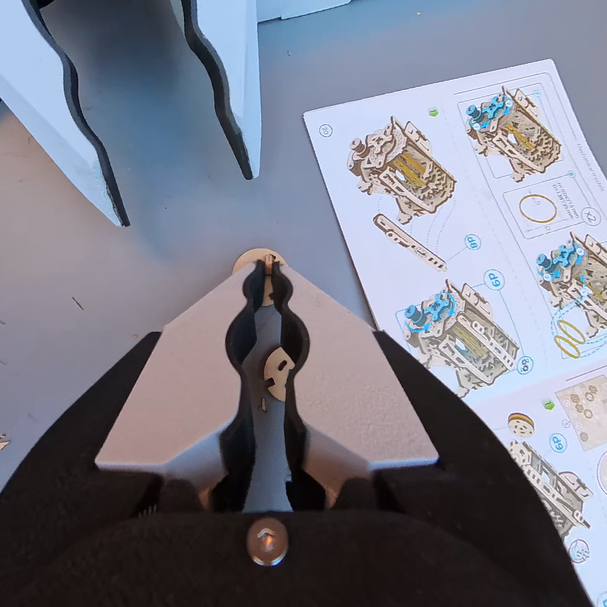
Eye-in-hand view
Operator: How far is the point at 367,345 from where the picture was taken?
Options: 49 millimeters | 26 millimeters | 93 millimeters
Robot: 93 millimeters
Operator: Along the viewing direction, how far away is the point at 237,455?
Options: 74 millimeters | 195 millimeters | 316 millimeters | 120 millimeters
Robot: 74 millimeters
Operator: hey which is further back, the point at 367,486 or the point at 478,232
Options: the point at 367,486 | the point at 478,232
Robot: the point at 478,232
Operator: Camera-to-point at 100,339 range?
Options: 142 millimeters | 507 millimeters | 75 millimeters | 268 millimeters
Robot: 142 millimeters
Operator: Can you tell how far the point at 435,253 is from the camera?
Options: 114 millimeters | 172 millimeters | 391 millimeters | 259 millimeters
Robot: 172 millimeters
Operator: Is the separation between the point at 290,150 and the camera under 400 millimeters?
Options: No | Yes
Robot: Yes
